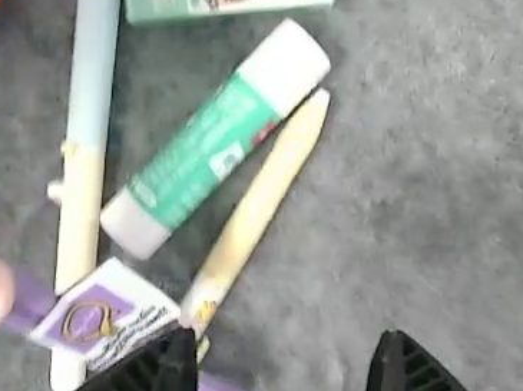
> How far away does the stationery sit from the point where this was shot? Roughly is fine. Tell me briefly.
0.19 meters.
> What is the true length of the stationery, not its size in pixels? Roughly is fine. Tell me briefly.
0.08 meters.
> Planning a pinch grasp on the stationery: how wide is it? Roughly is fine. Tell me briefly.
0.02 meters, roughly.
